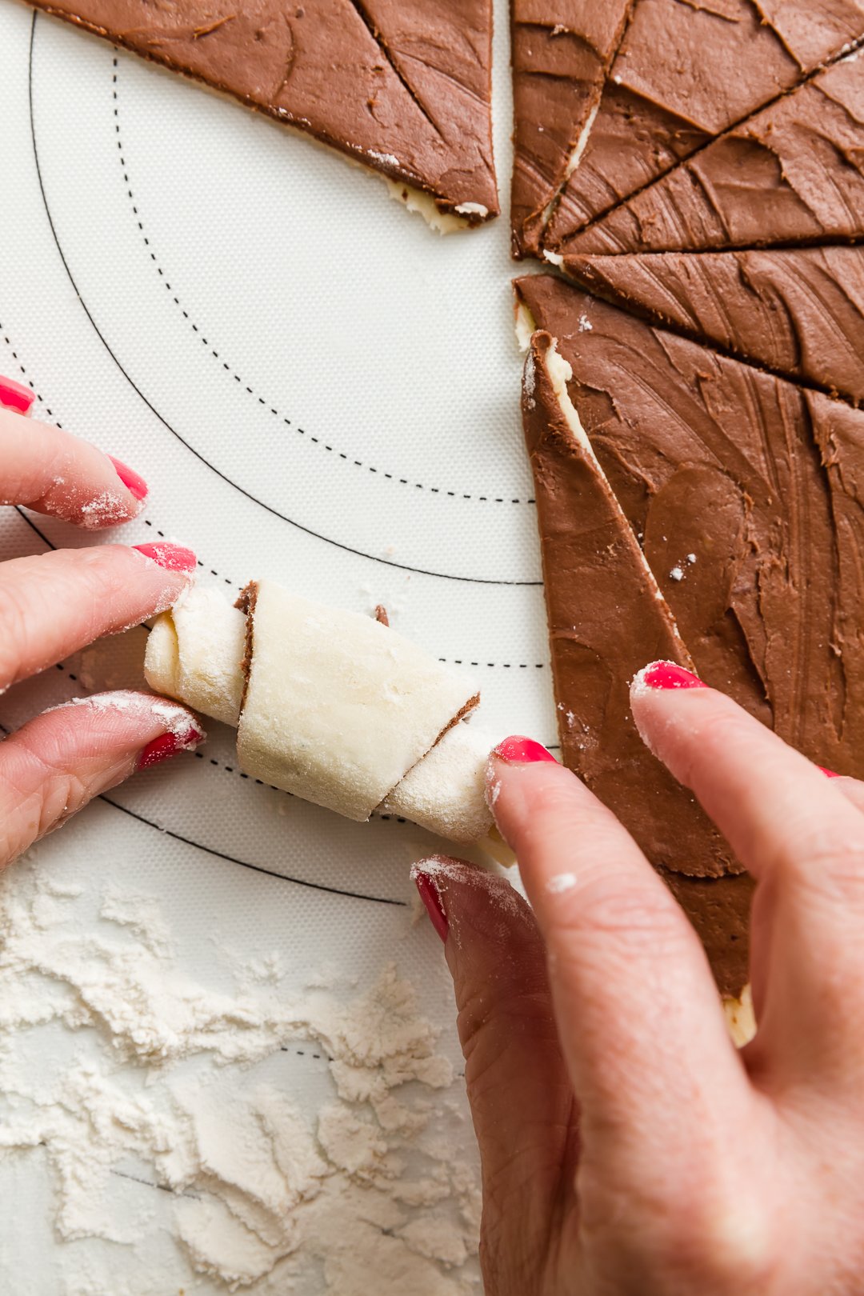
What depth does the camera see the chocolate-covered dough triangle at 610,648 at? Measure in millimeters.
185
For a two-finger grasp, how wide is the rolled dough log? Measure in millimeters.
28
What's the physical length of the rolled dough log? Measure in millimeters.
55
